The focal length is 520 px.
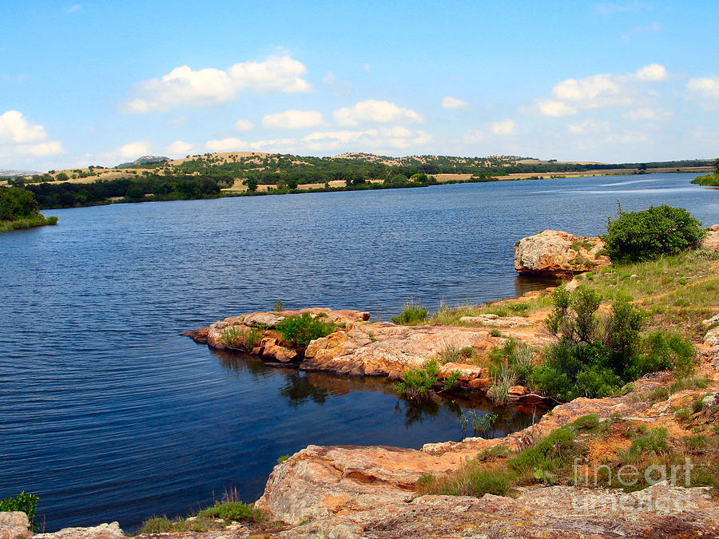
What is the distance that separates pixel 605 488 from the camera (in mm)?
6105

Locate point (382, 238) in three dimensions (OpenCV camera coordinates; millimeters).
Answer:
(2026, -2772, 45938)

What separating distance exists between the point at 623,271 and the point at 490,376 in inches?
445

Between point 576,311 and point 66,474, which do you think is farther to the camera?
point 576,311

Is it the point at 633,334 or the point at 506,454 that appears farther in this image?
the point at 633,334

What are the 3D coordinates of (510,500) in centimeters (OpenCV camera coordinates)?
(174, 266, 595)

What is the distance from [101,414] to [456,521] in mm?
11388

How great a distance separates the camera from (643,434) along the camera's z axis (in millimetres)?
7402

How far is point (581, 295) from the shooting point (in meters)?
13.2

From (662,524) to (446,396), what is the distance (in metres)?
9.10

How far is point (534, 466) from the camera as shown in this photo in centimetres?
714

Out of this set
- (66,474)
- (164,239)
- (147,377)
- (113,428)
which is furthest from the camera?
(164,239)

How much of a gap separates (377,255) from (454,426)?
25114 millimetres

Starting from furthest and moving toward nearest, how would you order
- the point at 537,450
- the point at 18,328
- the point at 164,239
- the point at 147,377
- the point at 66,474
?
the point at 164,239 > the point at 18,328 > the point at 147,377 > the point at 66,474 > the point at 537,450

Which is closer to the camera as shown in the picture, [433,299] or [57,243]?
[433,299]

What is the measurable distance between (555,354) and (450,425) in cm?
334

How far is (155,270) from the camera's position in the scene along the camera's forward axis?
34.6m

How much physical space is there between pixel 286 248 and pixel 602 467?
36794mm

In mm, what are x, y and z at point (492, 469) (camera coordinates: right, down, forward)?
(1882, 2837, 7305)

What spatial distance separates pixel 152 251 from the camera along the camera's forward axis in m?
43.5

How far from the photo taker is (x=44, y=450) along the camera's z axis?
11758mm

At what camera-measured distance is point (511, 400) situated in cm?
1303

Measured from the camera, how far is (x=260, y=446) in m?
11.5
